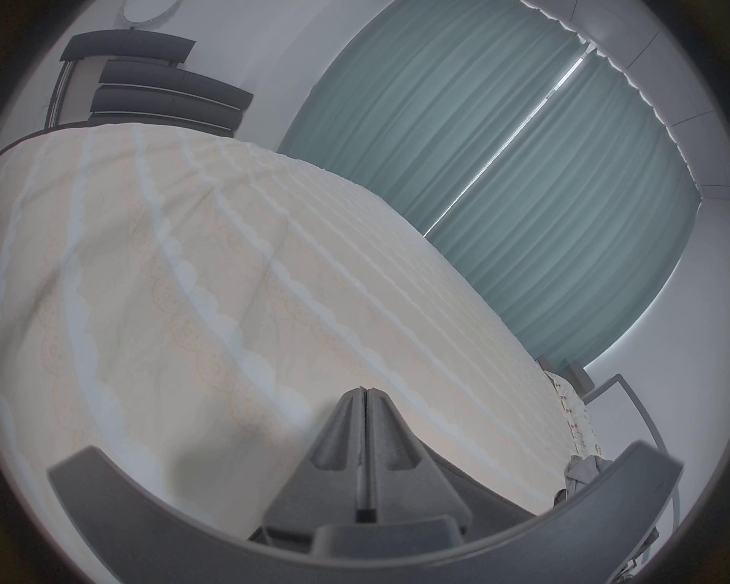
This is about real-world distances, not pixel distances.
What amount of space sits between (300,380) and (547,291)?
5.270 ft

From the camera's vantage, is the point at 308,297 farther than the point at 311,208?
No

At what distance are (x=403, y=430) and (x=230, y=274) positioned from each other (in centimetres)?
14.6

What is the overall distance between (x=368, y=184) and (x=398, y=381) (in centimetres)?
152.6

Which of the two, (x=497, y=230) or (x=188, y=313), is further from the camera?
(x=497, y=230)

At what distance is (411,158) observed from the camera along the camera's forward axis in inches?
47.76

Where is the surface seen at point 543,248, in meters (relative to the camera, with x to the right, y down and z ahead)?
(1.178, -0.294, 1.000)

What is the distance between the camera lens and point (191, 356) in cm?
7.9

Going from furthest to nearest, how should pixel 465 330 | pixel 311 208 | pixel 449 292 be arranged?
1. pixel 449 292
2. pixel 465 330
3. pixel 311 208

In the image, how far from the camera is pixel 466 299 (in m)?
0.647

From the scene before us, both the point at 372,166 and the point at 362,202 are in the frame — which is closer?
the point at 362,202

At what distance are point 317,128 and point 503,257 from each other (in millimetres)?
1834

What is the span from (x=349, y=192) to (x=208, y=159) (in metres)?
0.468

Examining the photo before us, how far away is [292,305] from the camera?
0.151m

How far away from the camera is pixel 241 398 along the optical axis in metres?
0.084

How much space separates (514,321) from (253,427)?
1597 mm

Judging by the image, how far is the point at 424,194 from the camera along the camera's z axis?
4.099 feet

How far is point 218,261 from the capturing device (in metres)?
0.129

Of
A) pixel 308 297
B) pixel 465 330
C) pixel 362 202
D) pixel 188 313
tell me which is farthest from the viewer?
pixel 362 202

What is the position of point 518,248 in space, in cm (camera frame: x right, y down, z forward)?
(100.9, -29.0, 108.0)

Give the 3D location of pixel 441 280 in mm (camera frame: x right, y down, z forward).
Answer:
(232, -36, 566)

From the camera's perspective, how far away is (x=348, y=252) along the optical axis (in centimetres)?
28.2

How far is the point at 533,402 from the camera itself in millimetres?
399
